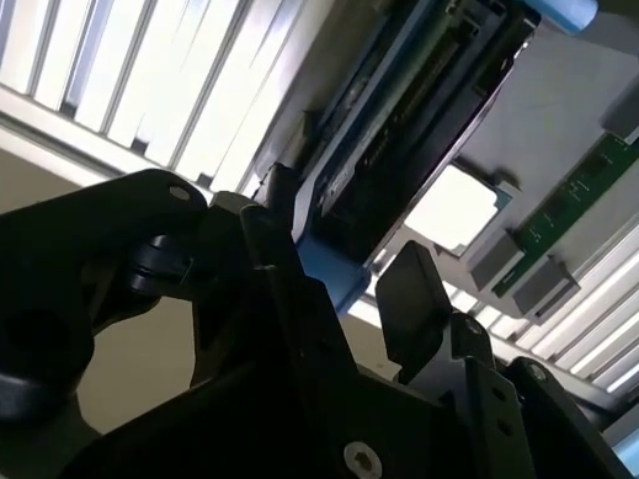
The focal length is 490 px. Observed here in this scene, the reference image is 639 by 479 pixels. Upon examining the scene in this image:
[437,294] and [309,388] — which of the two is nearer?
[309,388]

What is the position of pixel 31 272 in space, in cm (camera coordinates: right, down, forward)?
(-4.3, 0.5, 7.3)

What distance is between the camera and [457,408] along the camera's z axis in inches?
3.48

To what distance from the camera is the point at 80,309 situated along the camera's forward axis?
0.071 metres

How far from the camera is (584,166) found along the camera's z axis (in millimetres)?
260

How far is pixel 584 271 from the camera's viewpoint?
1.020 ft

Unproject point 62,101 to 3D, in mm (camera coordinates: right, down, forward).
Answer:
(-144, -77, 274)

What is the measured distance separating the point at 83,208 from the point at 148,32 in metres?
0.195

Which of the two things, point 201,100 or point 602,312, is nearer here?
point 201,100

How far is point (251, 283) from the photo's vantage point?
0.321ft

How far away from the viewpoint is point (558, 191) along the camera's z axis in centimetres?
27.1

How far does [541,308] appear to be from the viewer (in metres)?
0.295

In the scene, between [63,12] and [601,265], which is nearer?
[63,12]

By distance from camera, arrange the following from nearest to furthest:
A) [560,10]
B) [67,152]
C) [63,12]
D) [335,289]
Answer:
[560,10], [335,289], [63,12], [67,152]

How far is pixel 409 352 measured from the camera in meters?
0.123

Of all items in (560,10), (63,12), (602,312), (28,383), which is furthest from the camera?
(602,312)

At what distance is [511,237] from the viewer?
0.284 m

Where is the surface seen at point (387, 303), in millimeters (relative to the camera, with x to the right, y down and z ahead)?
(20, 19, 147)

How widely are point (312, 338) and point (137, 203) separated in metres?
0.045

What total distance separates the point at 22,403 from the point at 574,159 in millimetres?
277

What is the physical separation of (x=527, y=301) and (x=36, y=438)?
0.944 feet

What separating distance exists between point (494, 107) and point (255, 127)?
12.8 cm

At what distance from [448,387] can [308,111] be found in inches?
7.65
